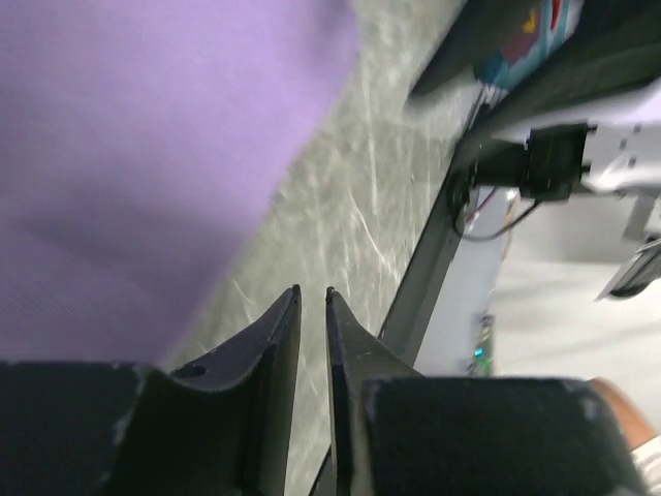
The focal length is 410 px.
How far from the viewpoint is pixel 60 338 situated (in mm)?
126

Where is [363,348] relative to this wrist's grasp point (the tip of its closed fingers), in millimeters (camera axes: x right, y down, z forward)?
(14, 4, -58)

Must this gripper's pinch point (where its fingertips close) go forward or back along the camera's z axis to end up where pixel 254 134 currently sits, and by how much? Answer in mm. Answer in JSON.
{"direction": "forward", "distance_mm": 34}

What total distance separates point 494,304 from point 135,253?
1341mm

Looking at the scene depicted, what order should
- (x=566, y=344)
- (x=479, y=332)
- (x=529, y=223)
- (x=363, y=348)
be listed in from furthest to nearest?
1. (x=566, y=344)
2. (x=529, y=223)
3. (x=479, y=332)
4. (x=363, y=348)

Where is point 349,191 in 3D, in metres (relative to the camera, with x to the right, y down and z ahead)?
(0.014, -0.041, 0.282)

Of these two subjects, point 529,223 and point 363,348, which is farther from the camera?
point 529,223

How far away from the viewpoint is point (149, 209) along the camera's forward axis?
0.145 metres

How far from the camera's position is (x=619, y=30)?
0.371ft

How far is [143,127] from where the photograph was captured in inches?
5.42

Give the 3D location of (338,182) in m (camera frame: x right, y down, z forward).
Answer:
(0.006, -0.045, 0.266)

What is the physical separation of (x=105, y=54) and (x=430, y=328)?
0.473 meters

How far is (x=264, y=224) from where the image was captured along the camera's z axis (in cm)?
20.9

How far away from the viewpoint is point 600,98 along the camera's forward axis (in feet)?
0.485

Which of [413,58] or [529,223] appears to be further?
[529,223]

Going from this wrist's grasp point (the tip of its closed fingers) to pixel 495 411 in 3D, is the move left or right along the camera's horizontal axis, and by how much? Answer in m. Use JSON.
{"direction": "right", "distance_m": 0.019}

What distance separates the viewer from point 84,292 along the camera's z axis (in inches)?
5.10

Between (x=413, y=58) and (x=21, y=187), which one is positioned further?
(x=413, y=58)

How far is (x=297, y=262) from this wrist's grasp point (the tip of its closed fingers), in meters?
0.094

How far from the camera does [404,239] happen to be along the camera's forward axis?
39.0cm

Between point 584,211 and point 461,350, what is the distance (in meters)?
0.567

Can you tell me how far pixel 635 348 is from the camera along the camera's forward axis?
3.930ft

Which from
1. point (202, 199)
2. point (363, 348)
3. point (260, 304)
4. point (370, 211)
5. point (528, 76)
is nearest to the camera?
point (363, 348)

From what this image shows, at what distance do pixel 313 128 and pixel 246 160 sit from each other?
0.063 meters

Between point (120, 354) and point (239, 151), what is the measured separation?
0.095 meters

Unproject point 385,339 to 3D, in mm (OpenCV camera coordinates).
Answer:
(54, 85, 386)

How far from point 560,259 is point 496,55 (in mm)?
1159
